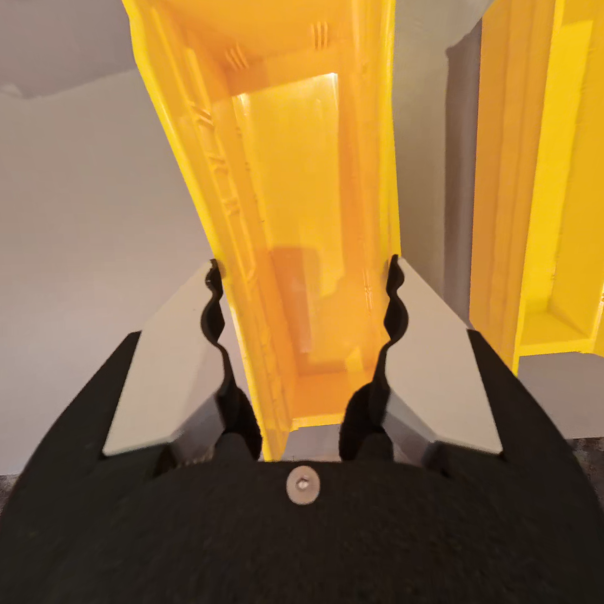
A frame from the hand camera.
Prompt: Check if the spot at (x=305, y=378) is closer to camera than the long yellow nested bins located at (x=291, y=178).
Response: no

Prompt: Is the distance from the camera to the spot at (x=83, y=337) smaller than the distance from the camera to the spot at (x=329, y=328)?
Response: no

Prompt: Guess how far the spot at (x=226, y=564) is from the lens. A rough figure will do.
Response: 4 cm

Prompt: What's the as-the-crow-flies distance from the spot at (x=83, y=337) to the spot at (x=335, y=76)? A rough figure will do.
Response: 40 cm

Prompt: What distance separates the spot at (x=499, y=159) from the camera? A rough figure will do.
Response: 20 cm

